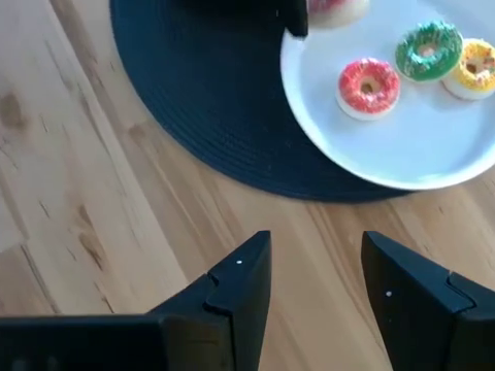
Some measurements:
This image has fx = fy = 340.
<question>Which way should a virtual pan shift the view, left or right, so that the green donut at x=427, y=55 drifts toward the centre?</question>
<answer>right</answer>
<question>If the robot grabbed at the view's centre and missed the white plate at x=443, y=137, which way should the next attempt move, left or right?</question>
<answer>right</answer>
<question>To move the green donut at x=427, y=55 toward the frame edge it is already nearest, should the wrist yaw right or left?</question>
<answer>left</answer>
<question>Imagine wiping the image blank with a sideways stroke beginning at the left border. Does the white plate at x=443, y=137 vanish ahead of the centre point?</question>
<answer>no</answer>
